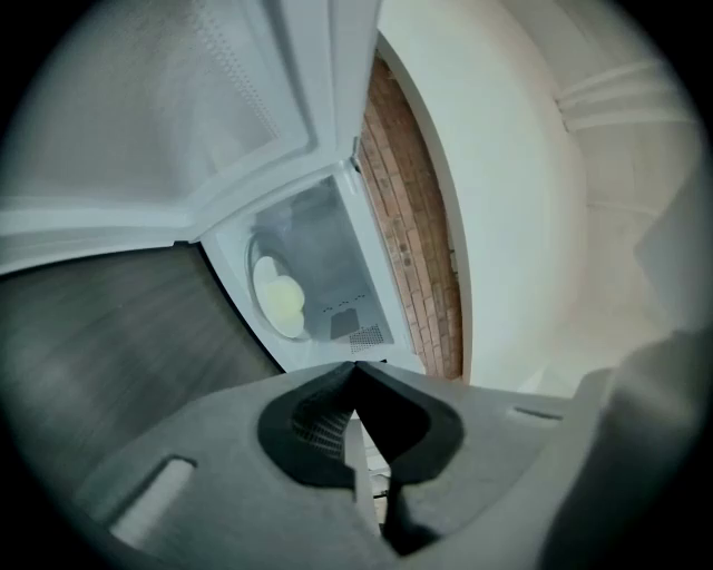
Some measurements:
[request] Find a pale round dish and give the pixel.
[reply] (279, 297)
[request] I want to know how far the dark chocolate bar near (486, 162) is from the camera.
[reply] There isn't a dark chocolate bar in this view.
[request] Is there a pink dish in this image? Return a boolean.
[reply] False
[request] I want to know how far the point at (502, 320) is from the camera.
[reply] ~32.0 in.
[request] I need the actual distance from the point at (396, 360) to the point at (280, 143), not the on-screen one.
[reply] ~13.9 in.
